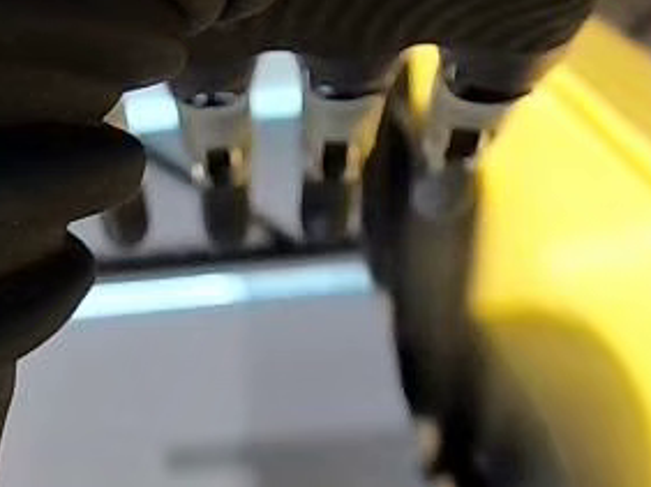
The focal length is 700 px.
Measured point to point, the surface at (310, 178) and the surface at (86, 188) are 0.115 m apart.
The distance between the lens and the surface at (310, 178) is 0.177 m.
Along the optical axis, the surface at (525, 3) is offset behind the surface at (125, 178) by 0.034 m.
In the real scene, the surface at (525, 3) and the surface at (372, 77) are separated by 0.036 m, point to point.
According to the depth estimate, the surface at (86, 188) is 0.064 m from the camera.
